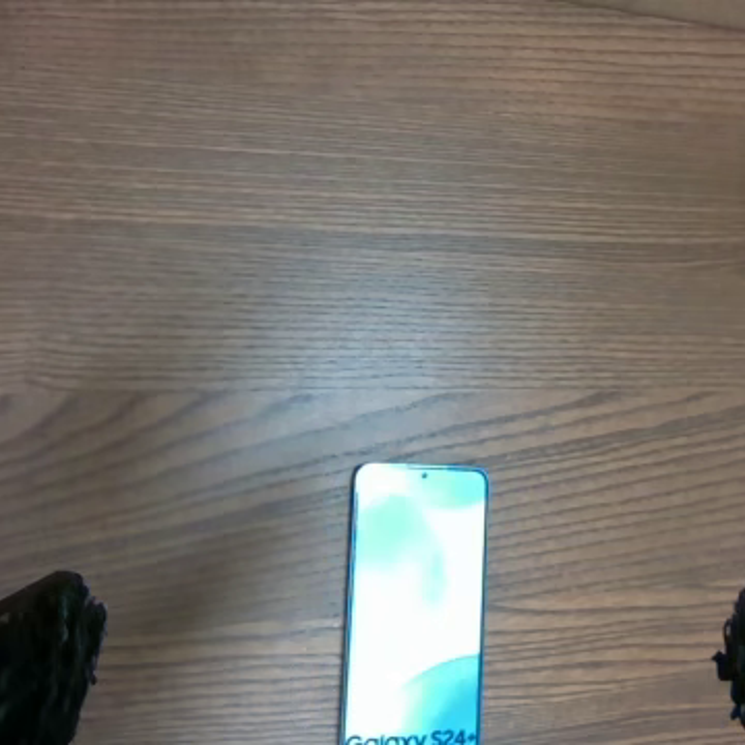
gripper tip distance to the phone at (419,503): 273 mm
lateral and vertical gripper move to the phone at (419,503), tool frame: left: 2 mm, down: 152 mm
